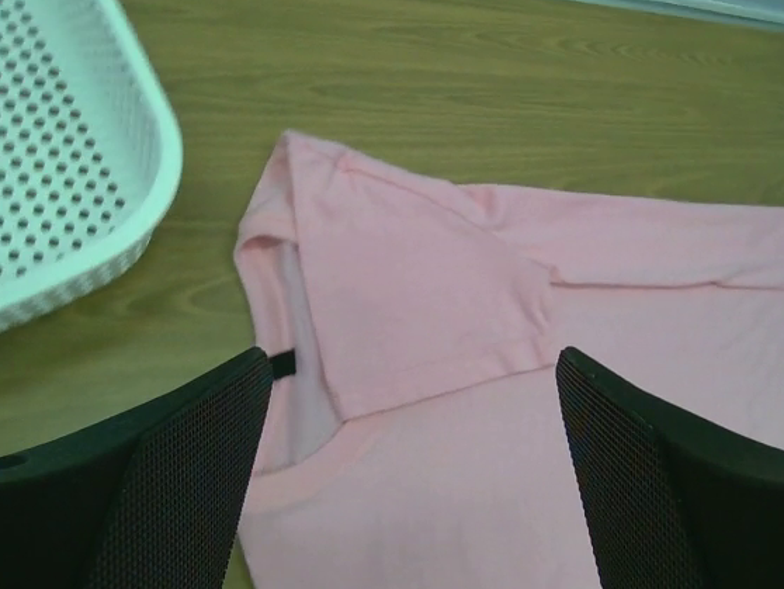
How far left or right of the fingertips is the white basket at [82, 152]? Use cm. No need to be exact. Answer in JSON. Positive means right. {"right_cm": -22}
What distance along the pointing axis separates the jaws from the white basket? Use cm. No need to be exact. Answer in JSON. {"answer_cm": 21}
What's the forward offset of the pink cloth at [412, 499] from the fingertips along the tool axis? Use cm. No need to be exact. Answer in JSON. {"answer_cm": 4}
